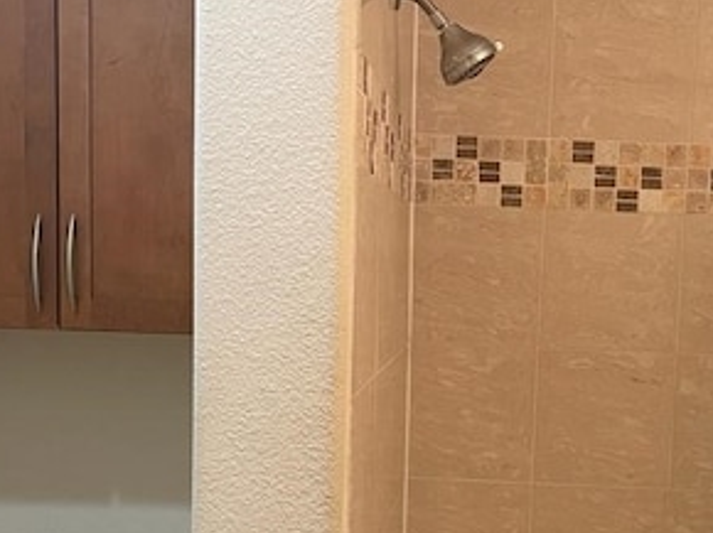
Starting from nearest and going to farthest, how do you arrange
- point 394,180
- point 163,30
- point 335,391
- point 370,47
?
point 335,391
point 370,47
point 394,180
point 163,30

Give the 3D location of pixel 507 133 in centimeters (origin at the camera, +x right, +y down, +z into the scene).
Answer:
(28, -24, 224)

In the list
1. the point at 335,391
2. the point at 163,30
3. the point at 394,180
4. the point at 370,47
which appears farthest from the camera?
the point at 163,30

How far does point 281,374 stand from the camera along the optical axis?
4.14 ft

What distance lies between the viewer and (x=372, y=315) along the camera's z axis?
5.28ft

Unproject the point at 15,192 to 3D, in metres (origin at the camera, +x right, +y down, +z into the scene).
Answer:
(-0.62, -0.13, 2.32)

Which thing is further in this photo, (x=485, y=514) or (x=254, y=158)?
(x=485, y=514)

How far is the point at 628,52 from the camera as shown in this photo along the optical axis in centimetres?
222

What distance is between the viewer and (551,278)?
2.23 metres

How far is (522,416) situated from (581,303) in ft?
0.78

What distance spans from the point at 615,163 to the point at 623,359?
0.36 metres

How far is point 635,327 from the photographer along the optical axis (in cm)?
222

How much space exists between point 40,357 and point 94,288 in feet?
1.28

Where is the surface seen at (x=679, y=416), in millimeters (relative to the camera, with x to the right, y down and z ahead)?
(604, 278, 2212)

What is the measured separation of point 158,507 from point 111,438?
18 cm

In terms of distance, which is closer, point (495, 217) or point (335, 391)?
point (335, 391)

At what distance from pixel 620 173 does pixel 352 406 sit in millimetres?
1046

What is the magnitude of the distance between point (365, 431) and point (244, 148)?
44cm

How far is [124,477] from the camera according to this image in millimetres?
2629

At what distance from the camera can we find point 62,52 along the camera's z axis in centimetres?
231

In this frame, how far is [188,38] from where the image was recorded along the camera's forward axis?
2.29 m

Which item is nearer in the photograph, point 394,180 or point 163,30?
point 394,180

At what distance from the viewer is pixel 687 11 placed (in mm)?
2211
